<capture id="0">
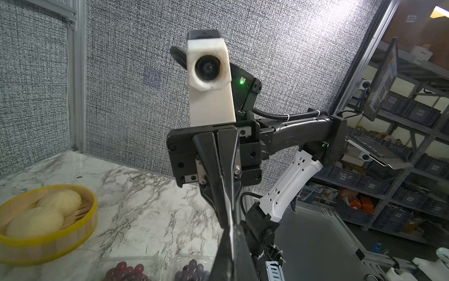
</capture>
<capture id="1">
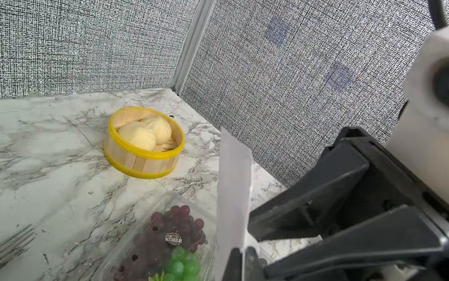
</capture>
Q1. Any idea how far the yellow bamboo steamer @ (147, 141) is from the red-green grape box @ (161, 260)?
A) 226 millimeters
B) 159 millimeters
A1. A)

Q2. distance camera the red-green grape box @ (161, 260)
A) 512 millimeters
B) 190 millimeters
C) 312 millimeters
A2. C)

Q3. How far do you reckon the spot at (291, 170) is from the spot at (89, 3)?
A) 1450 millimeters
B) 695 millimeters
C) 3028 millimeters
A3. B)

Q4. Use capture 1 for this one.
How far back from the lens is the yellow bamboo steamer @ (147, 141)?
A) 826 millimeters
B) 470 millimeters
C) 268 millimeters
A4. B)

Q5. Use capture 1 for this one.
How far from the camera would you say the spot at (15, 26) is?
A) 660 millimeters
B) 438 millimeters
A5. B)

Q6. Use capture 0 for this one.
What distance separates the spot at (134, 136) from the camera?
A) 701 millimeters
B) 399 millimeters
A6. A)

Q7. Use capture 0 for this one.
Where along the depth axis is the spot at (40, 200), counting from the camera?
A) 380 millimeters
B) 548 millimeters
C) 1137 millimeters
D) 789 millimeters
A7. A)

